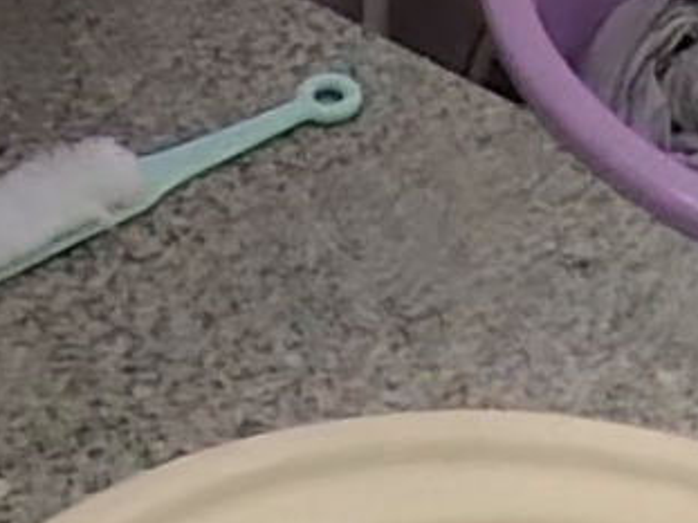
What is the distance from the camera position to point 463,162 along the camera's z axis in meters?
0.577

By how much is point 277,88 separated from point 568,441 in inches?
9.06

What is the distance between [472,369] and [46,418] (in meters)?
0.161

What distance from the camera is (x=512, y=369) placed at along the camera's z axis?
1.635 ft

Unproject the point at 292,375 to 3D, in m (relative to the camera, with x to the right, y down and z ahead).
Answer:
(-0.021, 0.043, 0.492)

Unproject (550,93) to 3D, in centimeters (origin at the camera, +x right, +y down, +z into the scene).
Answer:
(9.1, -7.7, 61.5)

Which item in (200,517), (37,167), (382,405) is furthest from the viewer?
(37,167)

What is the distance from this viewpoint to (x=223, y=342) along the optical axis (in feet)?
1.647

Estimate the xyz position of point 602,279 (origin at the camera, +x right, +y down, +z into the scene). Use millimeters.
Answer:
(100, 8, 532)

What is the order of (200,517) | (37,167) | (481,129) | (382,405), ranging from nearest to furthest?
(200,517), (382,405), (37,167), (481,129)

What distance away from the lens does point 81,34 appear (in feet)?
2.085

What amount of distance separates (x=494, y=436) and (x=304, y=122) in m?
0.188

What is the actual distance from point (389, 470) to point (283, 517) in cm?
4.0

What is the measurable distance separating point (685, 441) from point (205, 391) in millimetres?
172

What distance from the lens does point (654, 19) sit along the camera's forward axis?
75.7 centimetres

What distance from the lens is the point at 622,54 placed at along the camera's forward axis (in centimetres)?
74.6

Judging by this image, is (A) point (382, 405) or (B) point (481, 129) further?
(B) point (481, 129)

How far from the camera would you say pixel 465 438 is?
1.514 ft

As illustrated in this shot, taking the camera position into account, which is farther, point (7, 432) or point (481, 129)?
point (481, 129)

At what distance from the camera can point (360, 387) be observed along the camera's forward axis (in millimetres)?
488

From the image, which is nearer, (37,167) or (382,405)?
(382,405)

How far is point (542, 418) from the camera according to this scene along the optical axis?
0.471 m

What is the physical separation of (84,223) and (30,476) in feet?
0.386
